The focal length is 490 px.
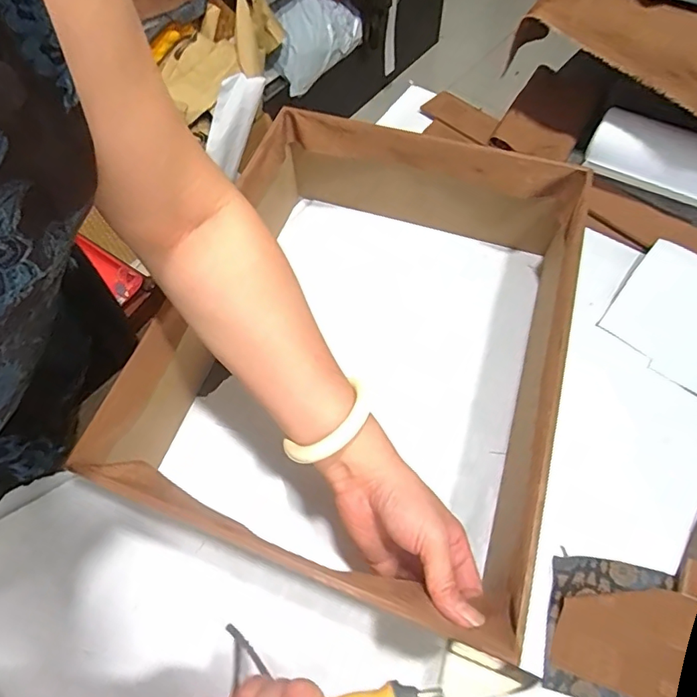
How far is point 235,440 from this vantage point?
524 millimetres

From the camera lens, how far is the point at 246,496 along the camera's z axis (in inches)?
19.62

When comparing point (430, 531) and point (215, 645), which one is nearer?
point (430, 531)

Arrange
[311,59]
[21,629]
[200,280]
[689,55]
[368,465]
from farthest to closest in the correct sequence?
[311,59] → [689,55] → [21,629] → [368,465] → [200,280]

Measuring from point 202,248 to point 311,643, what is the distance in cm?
35.1

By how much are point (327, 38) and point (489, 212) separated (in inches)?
40.22

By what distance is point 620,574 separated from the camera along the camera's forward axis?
46.6 centimetres

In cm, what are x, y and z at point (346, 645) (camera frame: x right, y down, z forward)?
(-0.3, 25.4, 44.3)

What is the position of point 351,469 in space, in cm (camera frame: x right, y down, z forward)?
(0.2, 8.8, 37.1)

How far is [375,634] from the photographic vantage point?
44.6cm

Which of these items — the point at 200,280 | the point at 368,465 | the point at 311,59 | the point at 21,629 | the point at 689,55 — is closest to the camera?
the point at 200,280

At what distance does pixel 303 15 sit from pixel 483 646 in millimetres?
1463

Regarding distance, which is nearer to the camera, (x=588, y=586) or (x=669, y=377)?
(x=588, y=586)

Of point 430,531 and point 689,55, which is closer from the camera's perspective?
point 430,531

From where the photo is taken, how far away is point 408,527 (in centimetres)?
35.1

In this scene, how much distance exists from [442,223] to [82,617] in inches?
22.63

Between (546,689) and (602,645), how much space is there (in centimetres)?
6.0

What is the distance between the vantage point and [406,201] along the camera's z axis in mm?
630

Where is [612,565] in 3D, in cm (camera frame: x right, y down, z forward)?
(23.7, 19.4, 47.0)

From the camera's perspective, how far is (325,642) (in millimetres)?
445

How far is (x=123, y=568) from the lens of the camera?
0.47m

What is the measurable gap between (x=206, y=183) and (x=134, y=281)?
2.465 ft

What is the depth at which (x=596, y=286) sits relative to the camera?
60.0 centimetres
